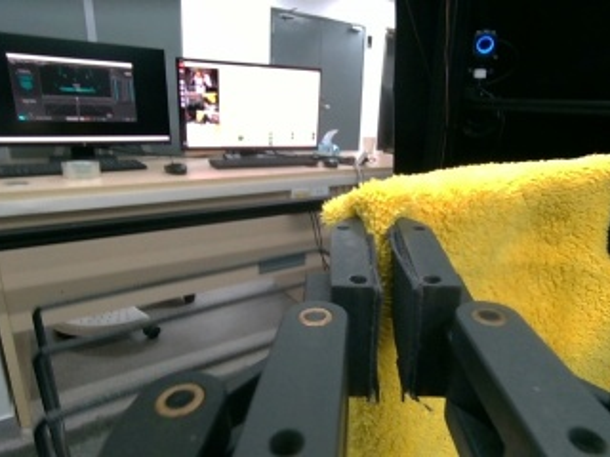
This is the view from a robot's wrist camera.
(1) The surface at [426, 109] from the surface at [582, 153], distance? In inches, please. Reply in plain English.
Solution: The estimated distance from the surface at [582, 153] to the surface at [426, 109] is 20.3 inches.
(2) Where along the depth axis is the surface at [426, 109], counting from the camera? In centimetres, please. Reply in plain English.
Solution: The camera is separated from the surface at [426, 109] by 143.2 centimetres.
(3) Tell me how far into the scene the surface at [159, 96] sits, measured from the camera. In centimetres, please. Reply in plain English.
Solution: In camera coordinates, the surface at [159, 96] has a depth of 164.8 centimetres.
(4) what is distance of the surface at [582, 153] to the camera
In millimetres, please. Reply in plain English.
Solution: From the lens, the surface at [582, 153] is about 1179 millimetres away.
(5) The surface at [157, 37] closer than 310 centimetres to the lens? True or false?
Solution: True
